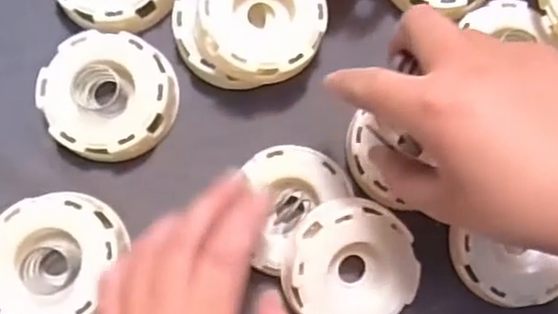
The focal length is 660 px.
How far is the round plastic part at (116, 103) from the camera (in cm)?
34.5
